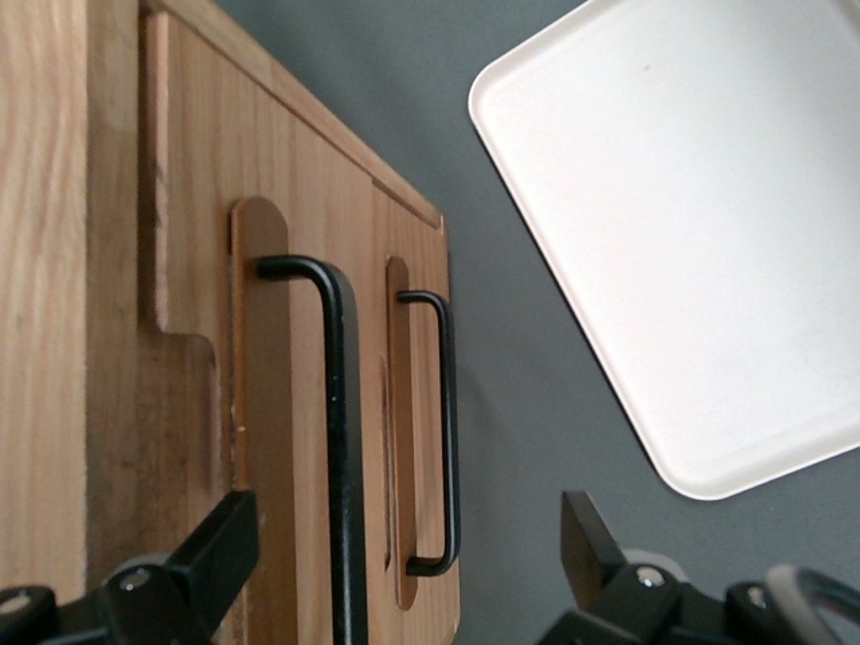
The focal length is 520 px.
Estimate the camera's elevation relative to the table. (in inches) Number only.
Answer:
16.9
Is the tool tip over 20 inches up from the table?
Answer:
no
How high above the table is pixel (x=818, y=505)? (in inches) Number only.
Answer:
0.0
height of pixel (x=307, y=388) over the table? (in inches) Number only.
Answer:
9.6
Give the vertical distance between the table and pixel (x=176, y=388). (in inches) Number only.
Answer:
12.1
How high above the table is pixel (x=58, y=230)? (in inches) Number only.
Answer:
13.2
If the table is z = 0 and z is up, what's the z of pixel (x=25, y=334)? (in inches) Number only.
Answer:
13.3
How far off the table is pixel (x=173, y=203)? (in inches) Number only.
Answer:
12.1
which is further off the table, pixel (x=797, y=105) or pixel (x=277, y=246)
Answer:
pixel (x=277, y=246)
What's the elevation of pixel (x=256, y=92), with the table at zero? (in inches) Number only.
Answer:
10.3
